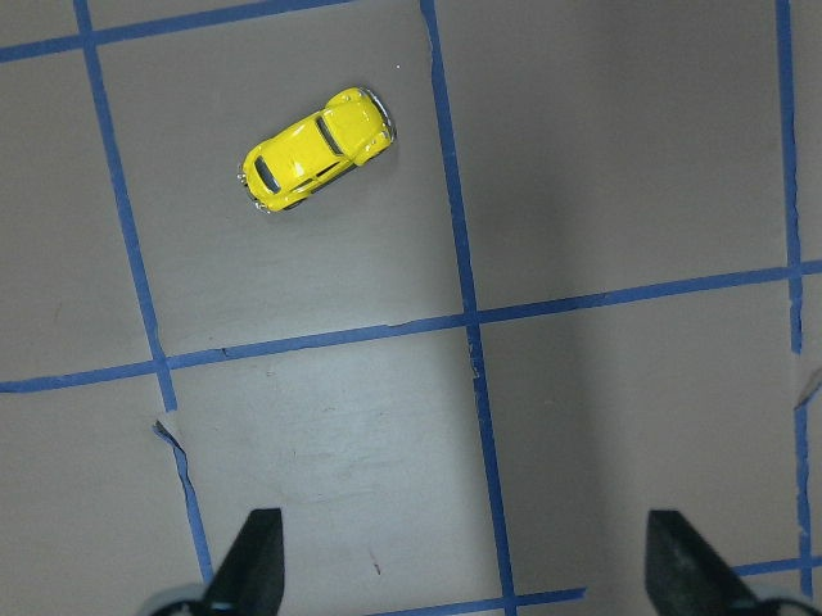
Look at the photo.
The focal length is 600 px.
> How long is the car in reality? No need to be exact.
4 inches
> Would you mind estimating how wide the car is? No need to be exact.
2 inches
